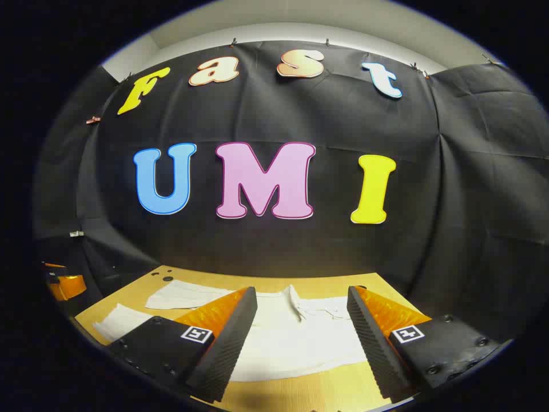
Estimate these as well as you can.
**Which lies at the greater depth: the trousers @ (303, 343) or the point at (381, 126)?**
The point at (381, 126) is farther.

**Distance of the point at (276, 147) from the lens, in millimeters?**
Roughly 599 mm.

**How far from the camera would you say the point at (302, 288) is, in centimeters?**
Around 62.8 cm.

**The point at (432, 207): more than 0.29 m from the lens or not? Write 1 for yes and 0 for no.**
1

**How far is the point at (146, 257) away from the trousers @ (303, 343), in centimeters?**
Just about 79.1 cm.

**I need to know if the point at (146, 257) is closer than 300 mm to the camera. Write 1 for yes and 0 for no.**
0

